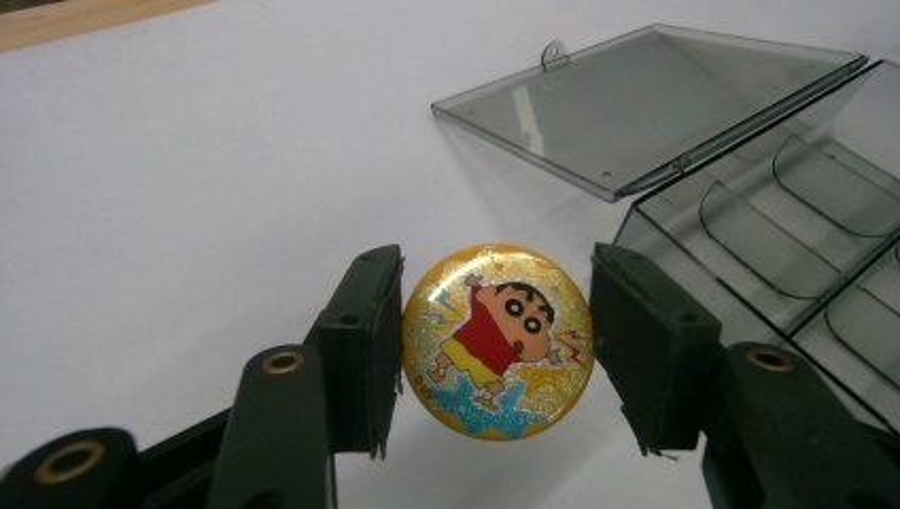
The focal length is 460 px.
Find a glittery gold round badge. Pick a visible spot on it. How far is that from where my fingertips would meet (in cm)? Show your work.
Where the fingertips would meet: at (489, 285), depth ≈ 11.4 cm
Glittery gold round badge: at (497, 355), depth ≈ 9.1 cm
Forward = object depth − fingertip depth = 9.1 − 11.4 = -2.3 cm
Right of the fingertips ≈ 0.0 cm
Down from the fingertips ≈ 1.2 cm
Total distance = √(forward² + right² + down²) = √((-2.3)² + 0.0² + 1.2²) = 2.6 cm
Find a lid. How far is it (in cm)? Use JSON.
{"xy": [627, 111], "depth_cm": 25.8}
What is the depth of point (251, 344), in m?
0.166
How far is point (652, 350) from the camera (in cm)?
7.5
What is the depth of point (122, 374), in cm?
15.7
